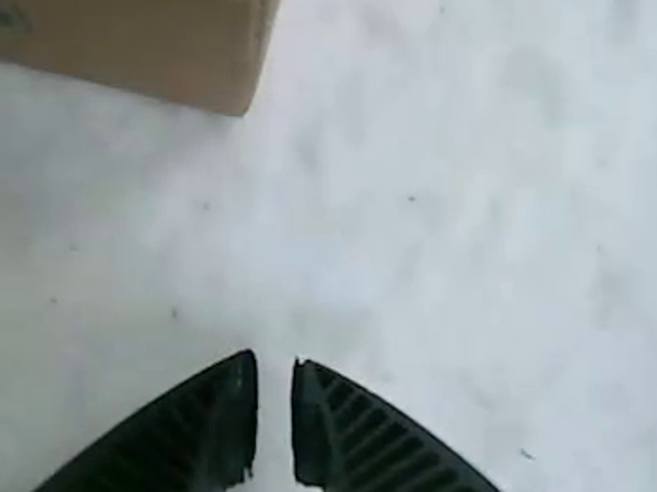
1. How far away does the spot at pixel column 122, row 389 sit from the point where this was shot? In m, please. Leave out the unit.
0.188
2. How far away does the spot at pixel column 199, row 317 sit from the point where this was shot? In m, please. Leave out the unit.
0.192
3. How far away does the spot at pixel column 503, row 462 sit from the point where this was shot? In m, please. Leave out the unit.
0.197
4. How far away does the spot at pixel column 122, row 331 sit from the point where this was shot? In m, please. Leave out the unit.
0.189
